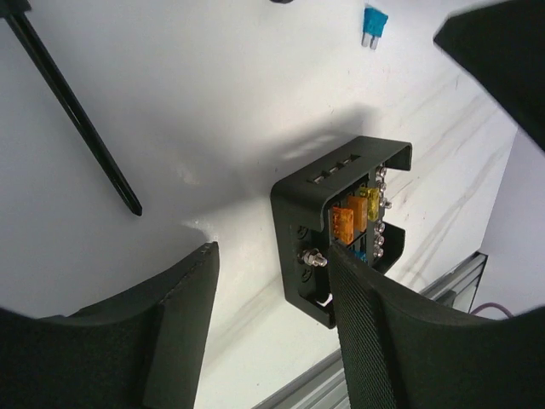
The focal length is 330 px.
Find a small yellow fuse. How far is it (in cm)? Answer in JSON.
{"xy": [371, 193], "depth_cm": 18.3}
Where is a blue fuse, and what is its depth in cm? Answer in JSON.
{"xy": [375, 19], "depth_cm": 18.5}
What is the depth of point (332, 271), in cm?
13.9
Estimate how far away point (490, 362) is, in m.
0.04
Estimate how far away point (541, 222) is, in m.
0.56
